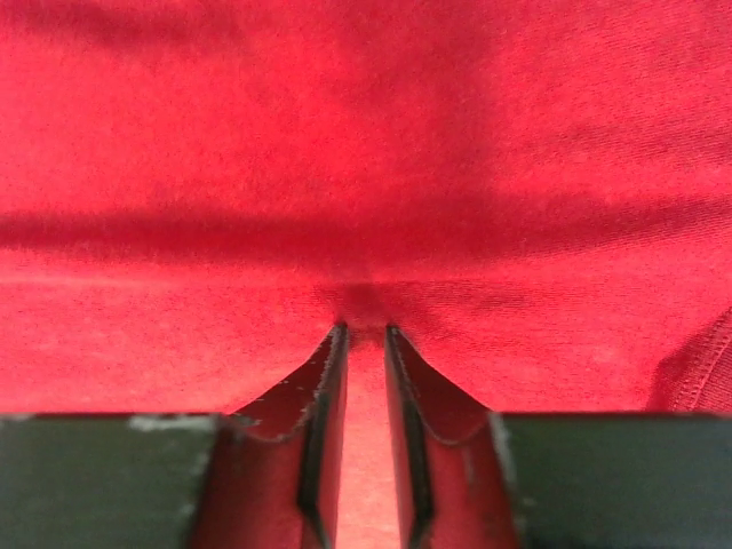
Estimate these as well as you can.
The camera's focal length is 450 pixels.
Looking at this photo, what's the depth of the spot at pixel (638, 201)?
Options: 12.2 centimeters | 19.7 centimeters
12.2 centimeters
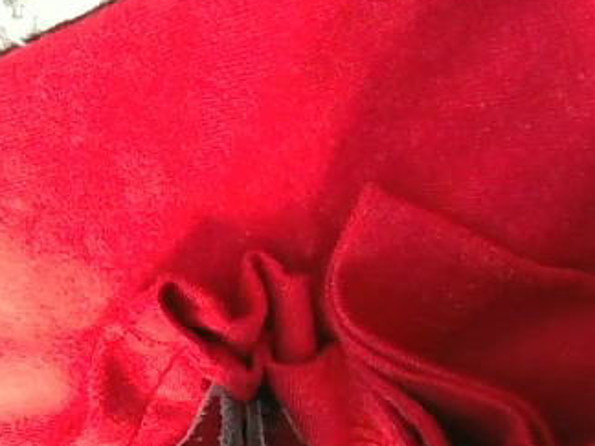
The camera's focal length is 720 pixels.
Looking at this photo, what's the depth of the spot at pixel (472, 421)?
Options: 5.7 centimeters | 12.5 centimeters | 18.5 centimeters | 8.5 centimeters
12.5 centimeters
